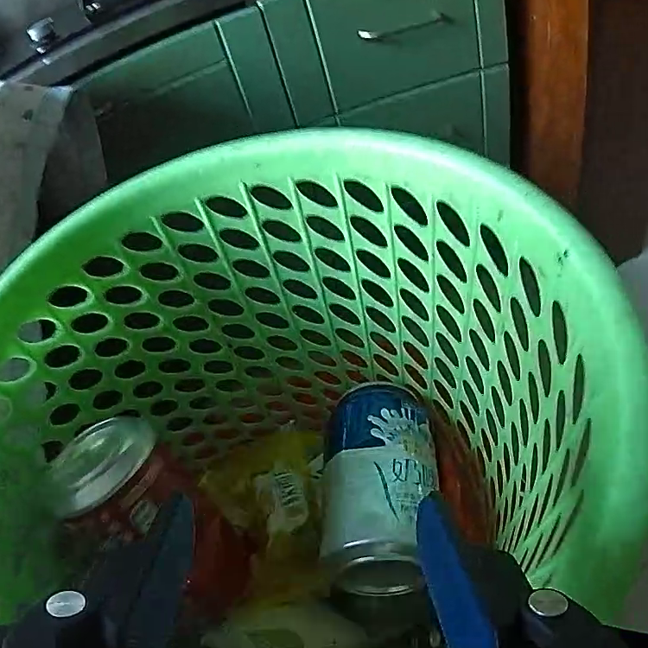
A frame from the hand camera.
<question>What displacement of the green perforated basket at pixel <218, 298>, in camera-frame left/right, up/down and forward/back, would make it coincide with the blue can at pixel <381, 454>? Answer in mm. No need to be exact. Positive means right and up and forward.</question>
<answer>(88, -83, -20)</answer>
<question>Horizontal position check: is the blue can at pixel <381, 454> right or left of the red can at pixel <112, 481> in the image?</question>
<answer>right</answer>
<question>Up or down in the image: which way must the green perforated basket at pixel <218, 298> move to reach the red can at pixel <112, 481>?</question>
<answer>down</answer>
<question>Is the blue can at pixel <381, 454> too wide to fit in the gripper, which opens to 40 mm? Write 1 for yes and 0 for no.</question>
<answer>1</answer>
